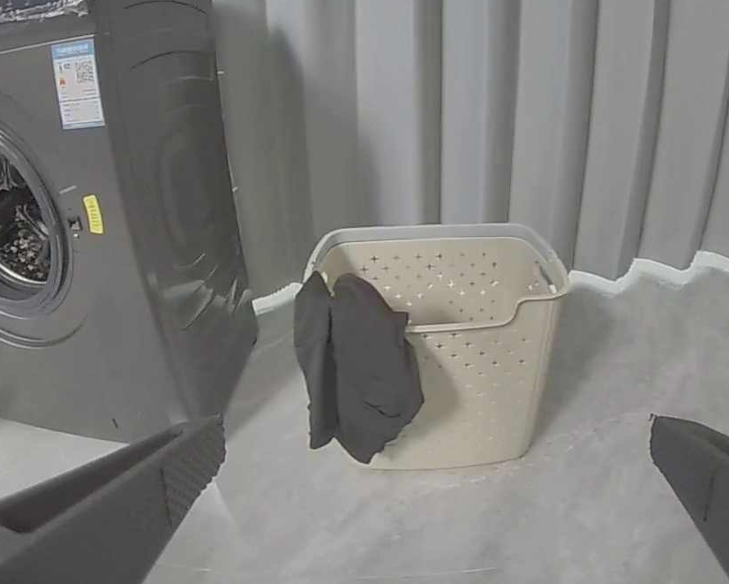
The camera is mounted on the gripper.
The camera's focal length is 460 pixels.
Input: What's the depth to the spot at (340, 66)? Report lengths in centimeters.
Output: About 98.0 cm
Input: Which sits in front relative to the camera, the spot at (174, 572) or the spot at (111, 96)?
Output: The spot at (111, 96)
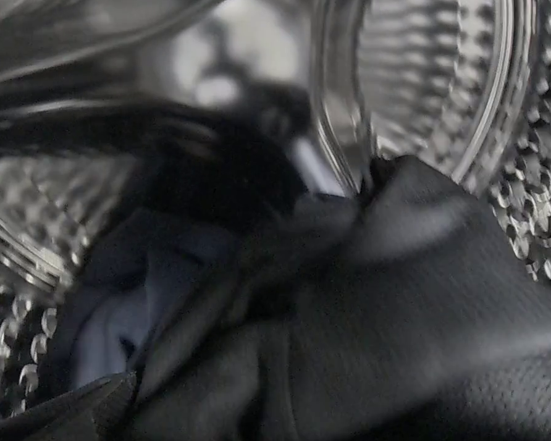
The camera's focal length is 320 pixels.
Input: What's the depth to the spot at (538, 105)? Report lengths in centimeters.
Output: About 22.3 cm
